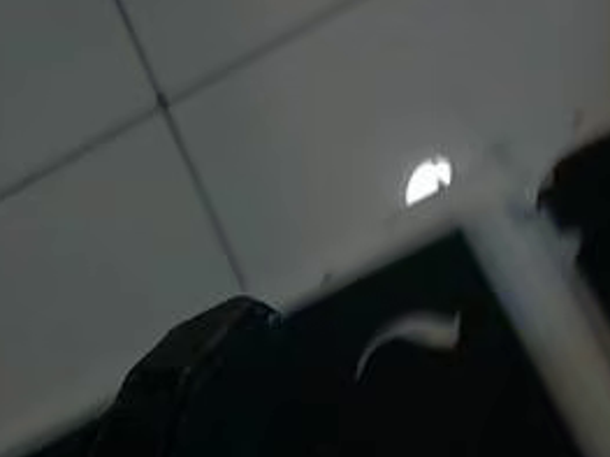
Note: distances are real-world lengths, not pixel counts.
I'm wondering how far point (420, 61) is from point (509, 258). 16.5 cm
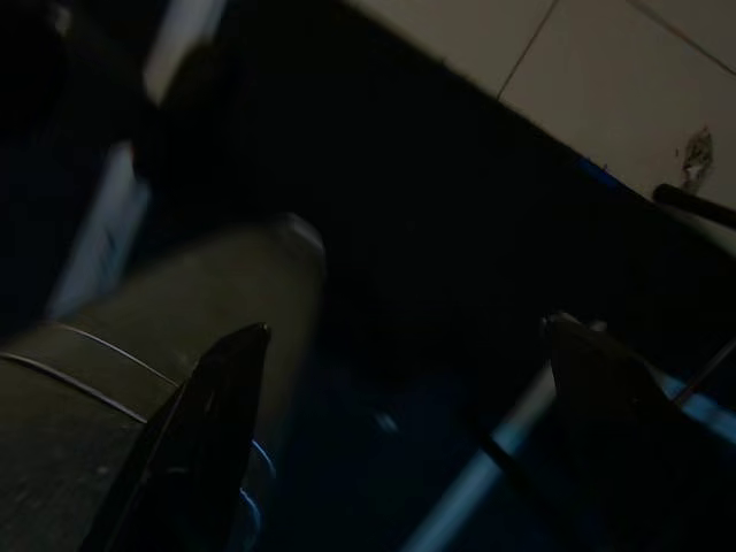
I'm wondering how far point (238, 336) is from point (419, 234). 51.9 cm
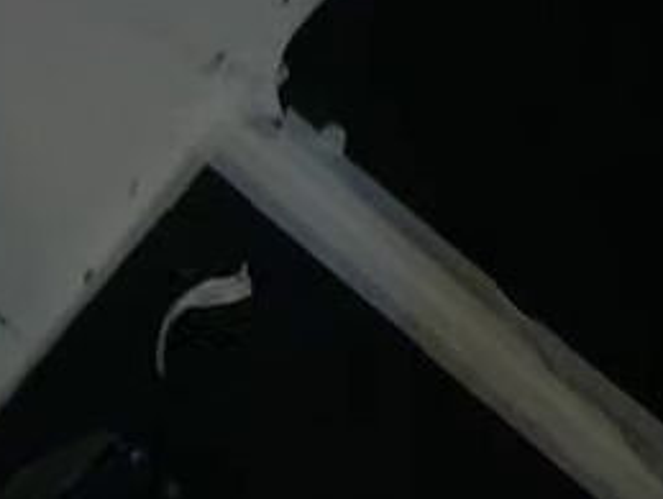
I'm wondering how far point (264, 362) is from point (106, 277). 11.6 cm
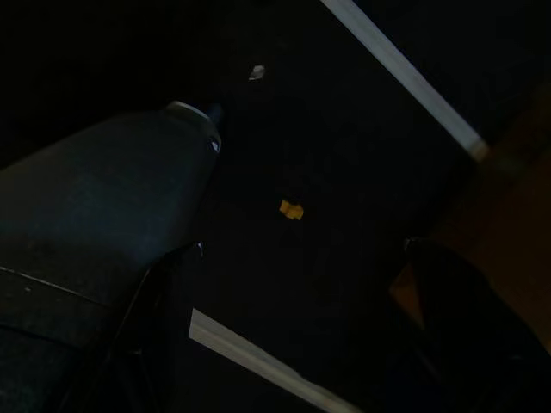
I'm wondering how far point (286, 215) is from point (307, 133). 11.6 cm
